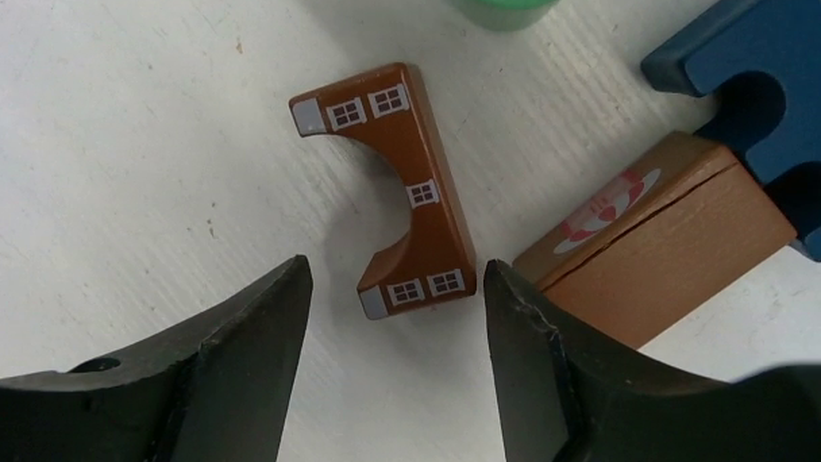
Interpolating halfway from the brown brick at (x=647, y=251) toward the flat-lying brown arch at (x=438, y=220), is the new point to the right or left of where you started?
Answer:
left
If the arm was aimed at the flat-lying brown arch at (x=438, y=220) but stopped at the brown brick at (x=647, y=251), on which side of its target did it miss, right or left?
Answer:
right
